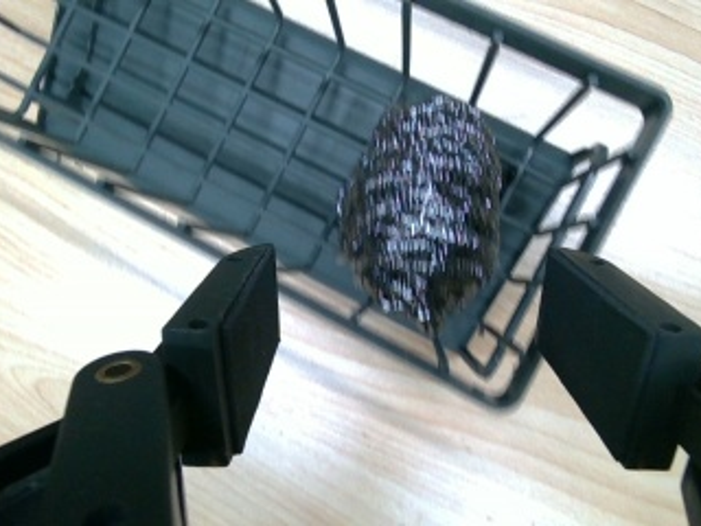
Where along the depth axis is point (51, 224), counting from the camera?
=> 24.5 cm.
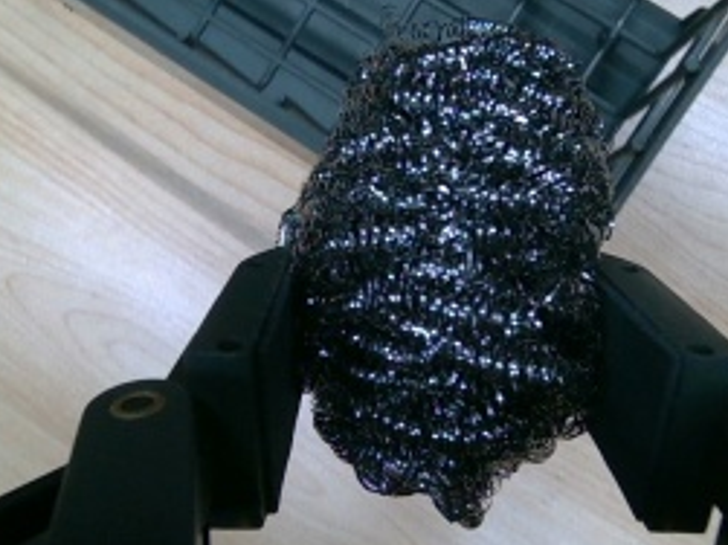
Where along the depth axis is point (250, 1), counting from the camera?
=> 21.8 cm.
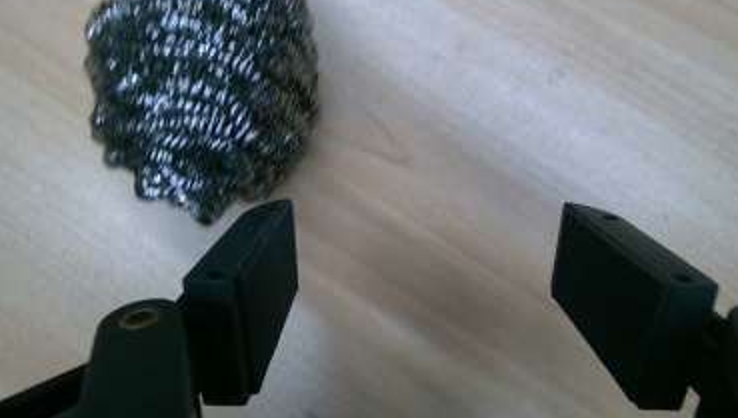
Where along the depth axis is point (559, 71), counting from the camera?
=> 13.2 cm.
